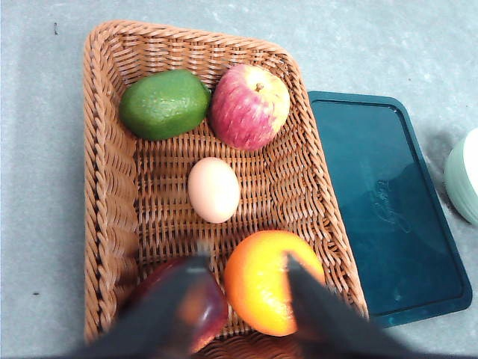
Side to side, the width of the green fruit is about 5.4 centimeters.
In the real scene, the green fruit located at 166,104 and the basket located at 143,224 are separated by 10.1 centimeters, point to point.
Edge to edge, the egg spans 4.3 centimeters.
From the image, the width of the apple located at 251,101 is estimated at 6.7 centimeters.
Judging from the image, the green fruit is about 8.0 centimeters long.
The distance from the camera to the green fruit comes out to 27.7 centimeters.
